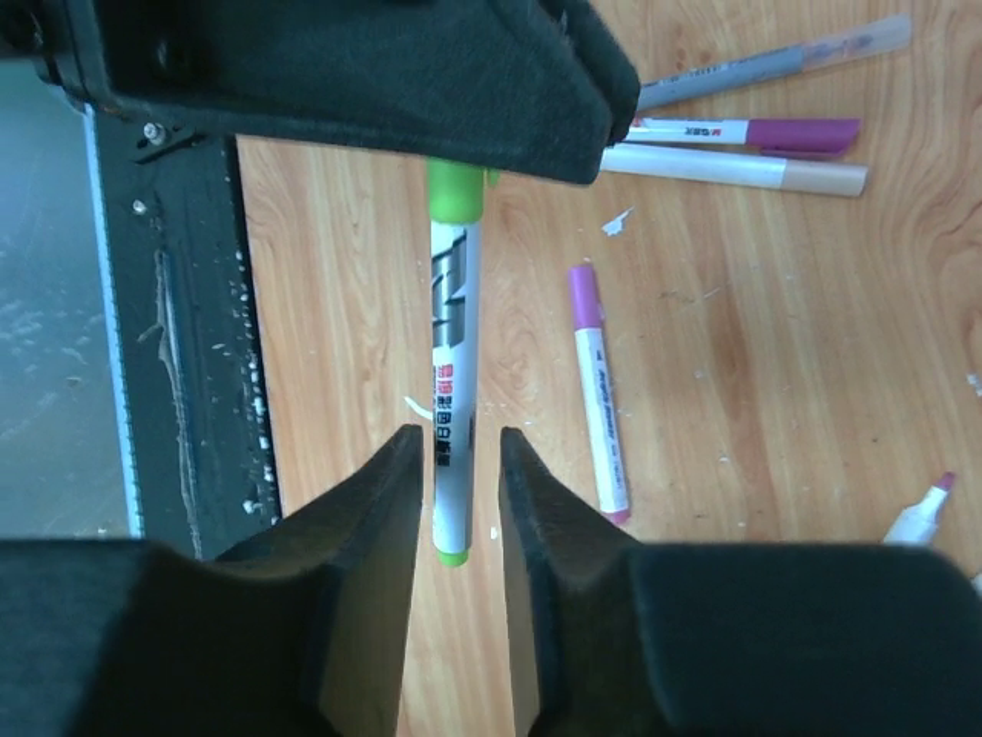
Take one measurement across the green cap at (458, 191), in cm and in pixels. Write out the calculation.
Actual span: about 1.0 cm
Edge pixels: (428, 191), (482, 191)
Span in pixels = 482 - 428 = 54 px
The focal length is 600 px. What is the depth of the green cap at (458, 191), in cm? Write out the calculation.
Depth = focal length * actual span / span in pixels = 600 * 1.0 / 54 = 11.1 cm
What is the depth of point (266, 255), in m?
0.372
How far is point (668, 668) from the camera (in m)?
0.035
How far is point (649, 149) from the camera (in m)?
0.274
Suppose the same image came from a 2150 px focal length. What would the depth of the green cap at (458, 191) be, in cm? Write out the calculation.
Depth = focal length * actual span / span in pixels = 2150 * 1.0 / 54 = 39.8 cm
